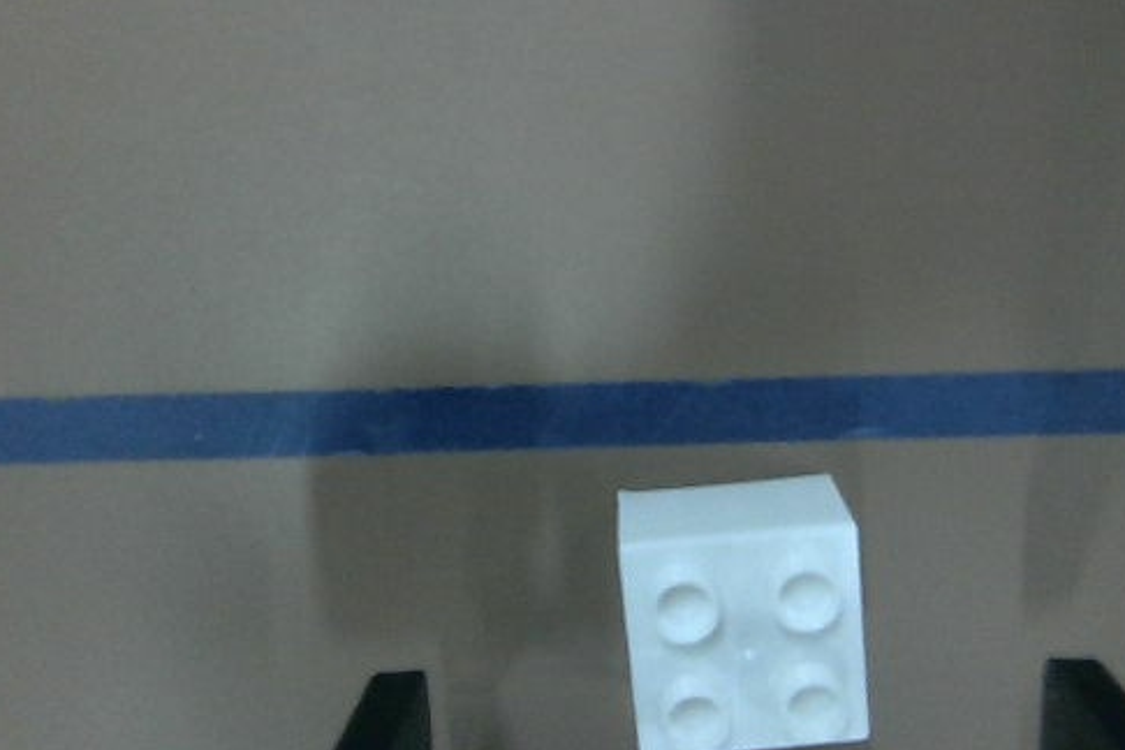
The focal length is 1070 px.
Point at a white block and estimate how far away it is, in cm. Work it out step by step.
Location: (739, 575)
Edge pixels: (733, 484), (755, 747)
Size in pixels = √((755 − 733)² + (747 − 484)²) = 264 px
Actual size ≈ 3.6 cm
Distance from the camera = focal length × actual size / size in pixels = 1070 × 3.6 / 264 = 14.6 cm
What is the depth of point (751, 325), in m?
0.16
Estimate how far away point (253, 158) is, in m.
0.15
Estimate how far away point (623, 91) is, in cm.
15.1
